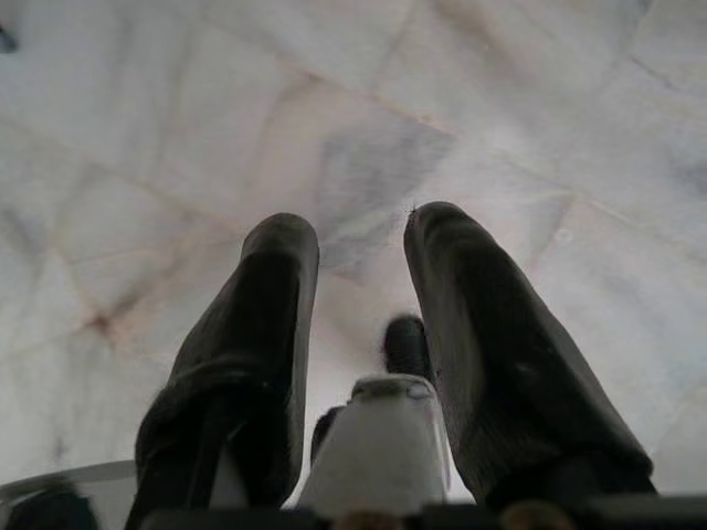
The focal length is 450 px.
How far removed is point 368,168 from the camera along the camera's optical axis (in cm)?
61.9

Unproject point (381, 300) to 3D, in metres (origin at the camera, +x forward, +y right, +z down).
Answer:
(0.621, 0.039, 0.057)

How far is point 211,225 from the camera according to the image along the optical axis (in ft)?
2.102

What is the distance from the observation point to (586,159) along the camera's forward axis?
1.976ft

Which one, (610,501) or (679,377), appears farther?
(679,377)

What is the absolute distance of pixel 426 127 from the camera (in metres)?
0.612

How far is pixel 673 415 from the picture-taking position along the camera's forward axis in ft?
1.977

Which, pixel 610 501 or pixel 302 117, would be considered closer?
pixel 610 501

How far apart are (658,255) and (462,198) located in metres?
0.274

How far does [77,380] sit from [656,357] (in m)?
0.826

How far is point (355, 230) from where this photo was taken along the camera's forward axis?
0.622 meters

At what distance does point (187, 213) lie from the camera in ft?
2.117

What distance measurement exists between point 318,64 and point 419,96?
14.7 cm

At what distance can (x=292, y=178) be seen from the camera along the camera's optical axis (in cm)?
62.8

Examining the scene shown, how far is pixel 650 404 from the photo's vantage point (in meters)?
0.606

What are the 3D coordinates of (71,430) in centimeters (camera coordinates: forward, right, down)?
(67.1, -42.4, 25.6)

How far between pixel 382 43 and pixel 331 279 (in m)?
0.334

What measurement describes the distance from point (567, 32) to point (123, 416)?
0.828 meters

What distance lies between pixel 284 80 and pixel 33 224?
17.57 inches

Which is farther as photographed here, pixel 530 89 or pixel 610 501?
pixel 530 89

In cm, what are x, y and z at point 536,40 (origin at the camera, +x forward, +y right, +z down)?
(60.0, 24.6, -29.5)
